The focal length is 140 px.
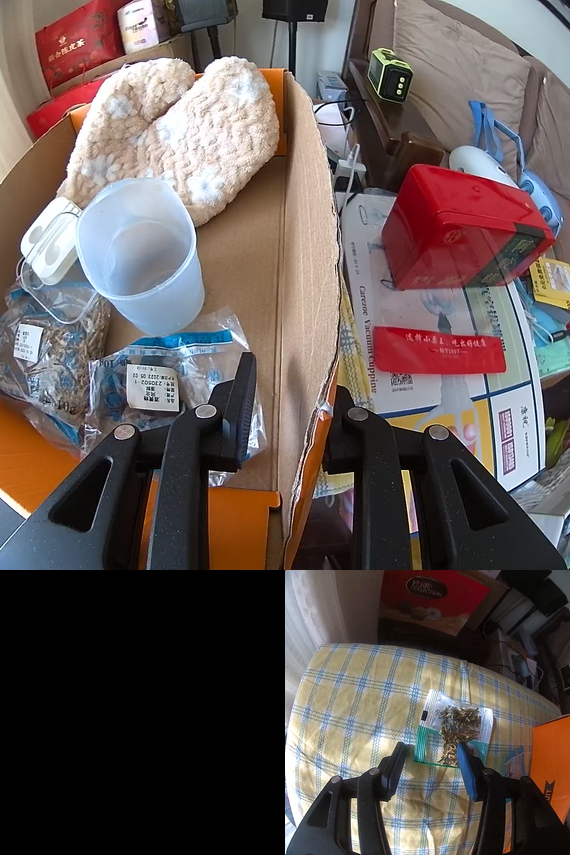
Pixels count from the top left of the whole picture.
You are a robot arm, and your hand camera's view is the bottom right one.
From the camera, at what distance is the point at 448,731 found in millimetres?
139

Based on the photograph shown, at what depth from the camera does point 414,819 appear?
0.11 meters

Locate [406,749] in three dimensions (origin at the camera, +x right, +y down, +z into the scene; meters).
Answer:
(-0.020, 0.035, 0.123)

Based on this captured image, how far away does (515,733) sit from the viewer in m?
0.17

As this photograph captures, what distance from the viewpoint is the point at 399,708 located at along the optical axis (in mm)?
134

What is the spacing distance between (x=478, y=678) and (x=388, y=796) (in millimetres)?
173

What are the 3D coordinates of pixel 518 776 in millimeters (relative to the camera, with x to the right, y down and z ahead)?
(138, 98, 155)

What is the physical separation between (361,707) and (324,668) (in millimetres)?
74

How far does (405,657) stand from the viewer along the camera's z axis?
15.1cm

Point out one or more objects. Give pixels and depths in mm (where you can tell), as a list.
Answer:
- bright curtain (301,636)
- red chocolate gift box (432,598): 295 mm
- yellow-and-blue checked cloth (356,701): 124 mm
- orange cardboard box (553,756)
- clear zip bag (454,728)
- small blue packet (512,765): 155 mm

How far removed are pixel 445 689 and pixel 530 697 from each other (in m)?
0.19

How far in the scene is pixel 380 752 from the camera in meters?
0.12

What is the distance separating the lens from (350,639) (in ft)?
0.64

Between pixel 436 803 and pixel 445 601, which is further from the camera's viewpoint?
pixel 445 601

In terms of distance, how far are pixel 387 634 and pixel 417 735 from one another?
397mm

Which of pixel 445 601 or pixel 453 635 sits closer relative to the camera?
pixel 445 601

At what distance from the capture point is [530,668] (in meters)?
0.54

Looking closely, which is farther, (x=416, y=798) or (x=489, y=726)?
(x=489, y=726)
